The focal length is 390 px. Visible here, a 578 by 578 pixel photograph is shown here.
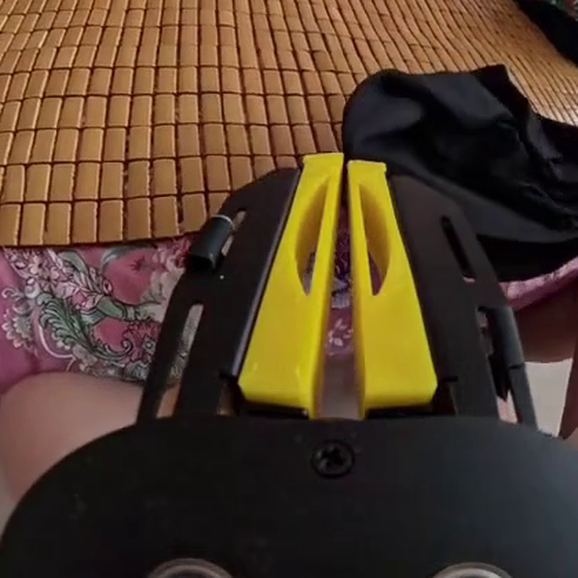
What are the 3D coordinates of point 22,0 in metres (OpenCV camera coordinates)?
(-0.567, -0.500, 0.527)

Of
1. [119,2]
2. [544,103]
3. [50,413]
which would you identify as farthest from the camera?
[544,103]

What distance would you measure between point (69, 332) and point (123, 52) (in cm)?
44.0

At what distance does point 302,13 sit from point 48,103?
51.9cm

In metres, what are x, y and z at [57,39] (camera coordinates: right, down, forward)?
(-0.425, -0.385, 0.514)

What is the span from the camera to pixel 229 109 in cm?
54.1

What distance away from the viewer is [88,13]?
1.780 feet

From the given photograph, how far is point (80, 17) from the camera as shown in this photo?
21.11 inches

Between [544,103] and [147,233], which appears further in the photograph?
[544,103]

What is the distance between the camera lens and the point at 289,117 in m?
0.562

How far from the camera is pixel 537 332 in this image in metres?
0.798

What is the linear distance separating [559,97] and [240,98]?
82.4 centimetres

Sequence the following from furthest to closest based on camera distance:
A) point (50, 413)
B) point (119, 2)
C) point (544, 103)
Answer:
1. point (544, 103)
2. point (119, 2)
3. point (50, 413)

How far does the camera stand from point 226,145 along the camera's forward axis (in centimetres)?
52.6

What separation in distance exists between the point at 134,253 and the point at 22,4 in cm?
58.5

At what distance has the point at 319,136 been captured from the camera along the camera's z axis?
0.565m

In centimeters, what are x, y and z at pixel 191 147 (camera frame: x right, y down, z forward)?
(-14.0, -18.9, 51.2)

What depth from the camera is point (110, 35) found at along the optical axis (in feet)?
1.761

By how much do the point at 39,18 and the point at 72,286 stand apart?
0.522 meters

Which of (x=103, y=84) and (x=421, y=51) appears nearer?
(x=103, y=84)

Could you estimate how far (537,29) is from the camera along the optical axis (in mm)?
848

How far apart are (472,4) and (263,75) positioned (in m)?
0.760

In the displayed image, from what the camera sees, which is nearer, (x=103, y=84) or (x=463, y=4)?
(x=103, y=84)
